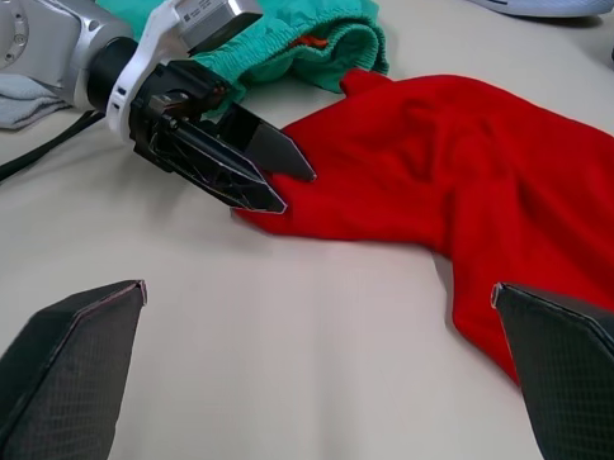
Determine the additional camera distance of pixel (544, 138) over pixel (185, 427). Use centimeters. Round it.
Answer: Roughly 14 centimeters
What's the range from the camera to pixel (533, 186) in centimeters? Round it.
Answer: Roughly 30 centimeters
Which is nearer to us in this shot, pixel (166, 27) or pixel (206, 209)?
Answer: Pixel (166, 27)
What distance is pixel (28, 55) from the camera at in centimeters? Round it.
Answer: Roughly 27 centimeters
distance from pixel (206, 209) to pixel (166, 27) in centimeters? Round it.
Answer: Roughly 11 centimeters
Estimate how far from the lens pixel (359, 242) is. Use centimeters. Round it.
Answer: Roughly 29 centimeters
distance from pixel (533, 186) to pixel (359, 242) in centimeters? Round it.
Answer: Roughly 11 centimeters
